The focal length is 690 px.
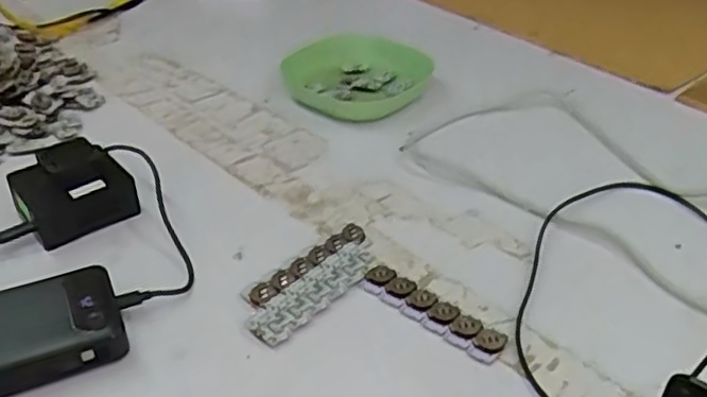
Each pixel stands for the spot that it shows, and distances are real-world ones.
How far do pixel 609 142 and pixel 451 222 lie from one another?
0.20m

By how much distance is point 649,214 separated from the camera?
1.823 feet

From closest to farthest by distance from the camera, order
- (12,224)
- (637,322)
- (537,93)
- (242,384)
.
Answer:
(242,384) → (637,322) → (12,224) → (537,93)

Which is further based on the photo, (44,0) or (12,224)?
(44,0)

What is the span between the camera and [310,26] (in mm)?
949

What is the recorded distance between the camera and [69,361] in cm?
40.6

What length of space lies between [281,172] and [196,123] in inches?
4.90

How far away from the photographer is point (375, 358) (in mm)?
430

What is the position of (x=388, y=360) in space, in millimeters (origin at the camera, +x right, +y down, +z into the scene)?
(21, 101, 429)

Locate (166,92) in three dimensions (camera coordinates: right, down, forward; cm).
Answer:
(-19.6, -11.1, 72.1)

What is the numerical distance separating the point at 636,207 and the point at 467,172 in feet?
0.47

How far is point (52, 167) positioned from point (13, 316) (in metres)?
0.14

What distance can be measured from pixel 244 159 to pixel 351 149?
98mm

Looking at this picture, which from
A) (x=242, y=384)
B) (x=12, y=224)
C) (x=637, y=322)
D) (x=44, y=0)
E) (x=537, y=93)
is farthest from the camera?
(x=44, y=0)

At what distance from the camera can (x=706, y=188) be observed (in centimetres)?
58.4

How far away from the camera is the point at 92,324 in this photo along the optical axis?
42.0 cm

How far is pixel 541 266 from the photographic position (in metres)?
0.50

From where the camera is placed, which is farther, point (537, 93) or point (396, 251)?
point (537, 93)

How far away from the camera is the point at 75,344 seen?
1.340ft

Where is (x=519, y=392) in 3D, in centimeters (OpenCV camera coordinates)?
(10.0, 11.7, 41.5)

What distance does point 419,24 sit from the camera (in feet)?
2.96

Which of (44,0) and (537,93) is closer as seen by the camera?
(537,93)
